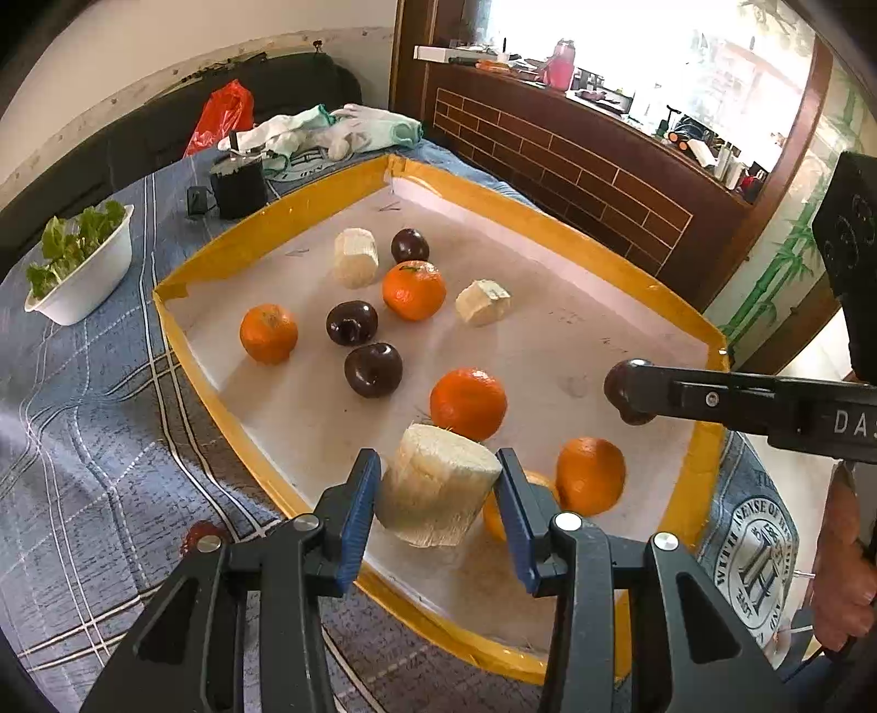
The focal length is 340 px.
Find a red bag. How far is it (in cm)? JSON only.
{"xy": [211, 127], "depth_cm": 60.8}
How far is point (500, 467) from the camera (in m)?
0.104
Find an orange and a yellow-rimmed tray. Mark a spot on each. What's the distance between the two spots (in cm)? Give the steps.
Orange: at (412, 288), depth ≈ 18.6 cm
Yellow-rimmed tray: at (586, 310), depth ≈ 22.3 cm
Gap in the image plane ≈ 12.1 cm
Depth gap = 22.3 - 18.6 = 3.7 cm
Distance = sqrt(gap in the image plane^2 + depth gap^2) = sqrt(12.1^2 + 3.7^2) = 12.7 cm
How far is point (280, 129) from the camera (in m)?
0.321
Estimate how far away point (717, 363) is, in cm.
16.4
